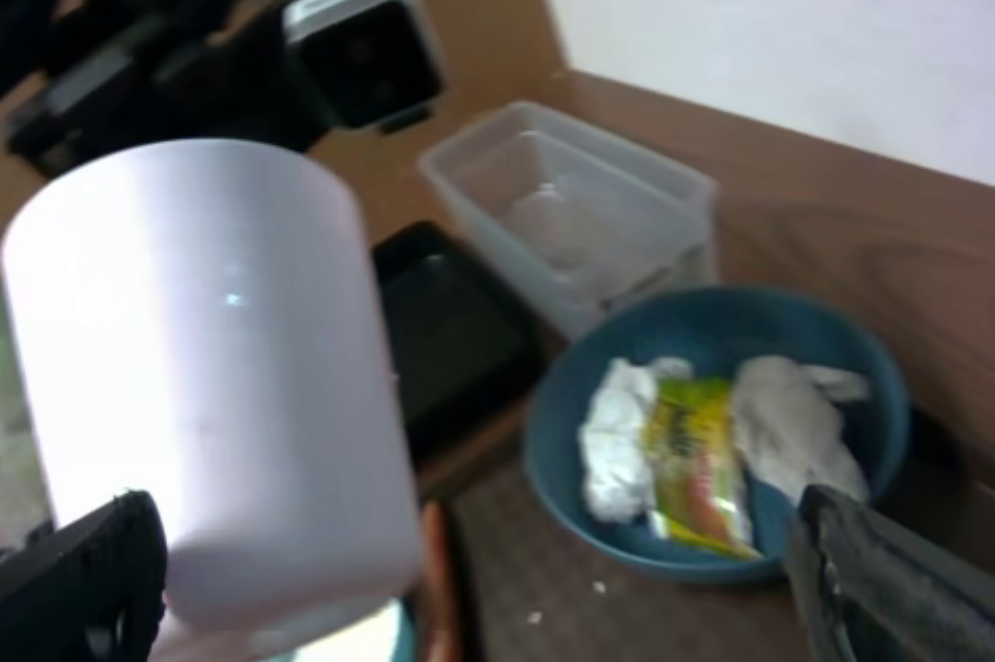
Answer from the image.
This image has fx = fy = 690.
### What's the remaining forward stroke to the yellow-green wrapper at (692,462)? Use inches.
9.7 inches

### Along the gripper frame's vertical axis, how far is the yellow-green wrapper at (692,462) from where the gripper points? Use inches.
7.0 inches down

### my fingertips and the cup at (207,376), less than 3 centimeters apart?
nope

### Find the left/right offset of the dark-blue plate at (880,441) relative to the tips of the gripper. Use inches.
8.1 inches right

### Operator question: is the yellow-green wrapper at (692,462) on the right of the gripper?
yep

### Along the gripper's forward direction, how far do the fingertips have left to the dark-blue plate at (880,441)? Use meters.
0.206 meters

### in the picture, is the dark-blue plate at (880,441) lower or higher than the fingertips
higher

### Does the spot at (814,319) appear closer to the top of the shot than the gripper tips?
yep

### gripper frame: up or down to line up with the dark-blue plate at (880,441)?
down

